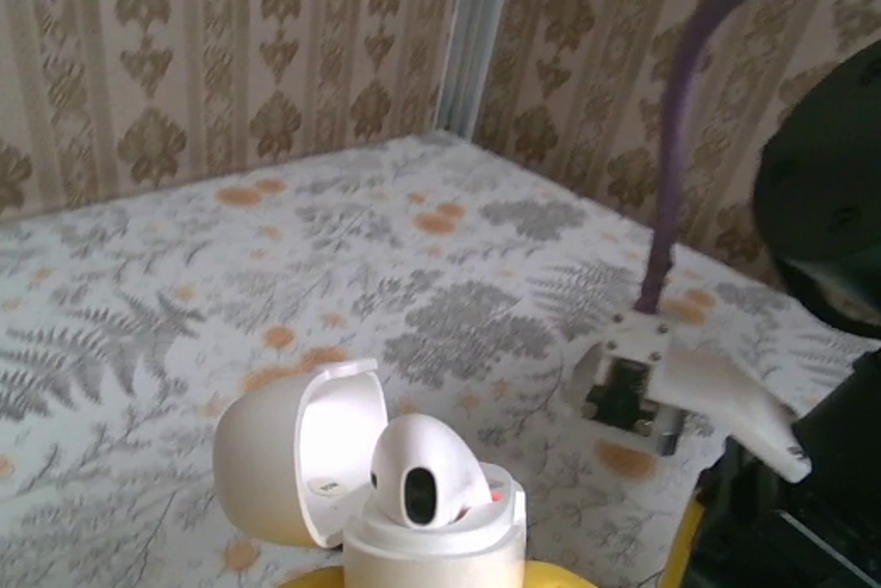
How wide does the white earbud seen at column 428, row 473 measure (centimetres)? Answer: 1.2
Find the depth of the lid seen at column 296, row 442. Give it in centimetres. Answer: 7.1
